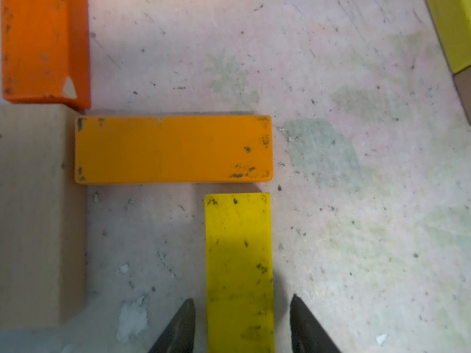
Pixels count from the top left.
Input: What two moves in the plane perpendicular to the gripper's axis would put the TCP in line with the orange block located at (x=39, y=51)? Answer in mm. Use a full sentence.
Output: The in-plane displacement from the gripper axis to the orange block located at (x=39, y=51) amounts to 86 mm left and 99 mm up.
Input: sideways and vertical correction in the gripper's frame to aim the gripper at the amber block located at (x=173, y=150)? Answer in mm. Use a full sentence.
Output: The sideways and vertical offset from the gripper's axis to the amber block located at (x=173, y=150) is 30 mm left and 63 mm up.
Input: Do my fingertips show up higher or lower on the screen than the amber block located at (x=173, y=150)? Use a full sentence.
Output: In the frame, the fingertips appear lower than the amber block located at (x=173, y=150).
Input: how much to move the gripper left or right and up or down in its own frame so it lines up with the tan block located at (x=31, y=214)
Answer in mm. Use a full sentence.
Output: In the gripper's own frame, pointing the fingers straight at the tan block located at (x=31, y=214) calls for a shift of 87 mm left and 42 mm up.
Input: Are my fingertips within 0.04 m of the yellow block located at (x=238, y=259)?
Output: yes
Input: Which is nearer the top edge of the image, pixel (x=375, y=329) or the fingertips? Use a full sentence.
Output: The fingertips are closer to the top edge than pixel (x=375, y=329).
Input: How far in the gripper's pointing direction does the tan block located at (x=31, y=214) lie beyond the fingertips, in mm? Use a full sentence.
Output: Only counting the approach direction, the tan block located at (x=31, y=214) is forward of the fingertip plane by 6 mm.
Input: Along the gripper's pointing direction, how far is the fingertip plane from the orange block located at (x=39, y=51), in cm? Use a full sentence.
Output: In the pointing direction, the distance still to close between the jaws and the orange block located at (x=39, y=51) is 3.7 cm.
